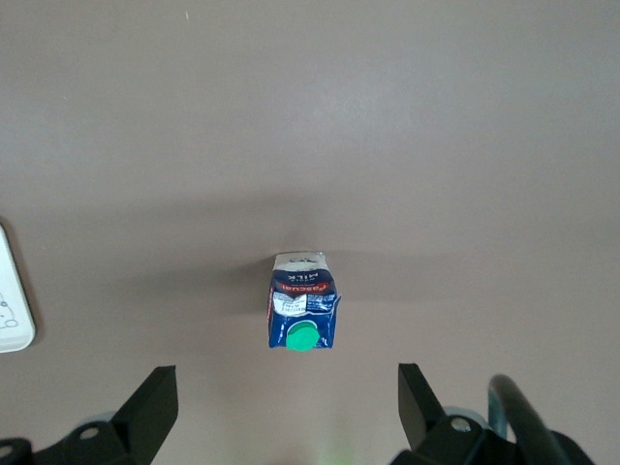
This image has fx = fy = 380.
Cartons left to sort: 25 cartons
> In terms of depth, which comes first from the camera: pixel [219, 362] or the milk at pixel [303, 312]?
the milk at pixel [303, 312]
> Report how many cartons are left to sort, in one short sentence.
There are 25 cartons left to sort.
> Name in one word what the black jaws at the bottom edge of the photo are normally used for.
Gripping
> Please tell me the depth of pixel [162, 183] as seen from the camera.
about 54.2 centimeters
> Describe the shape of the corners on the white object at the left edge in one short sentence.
Its visible corner is rounded.
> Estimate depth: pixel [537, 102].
about 52.9 centimeters
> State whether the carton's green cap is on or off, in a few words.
The cap is on.
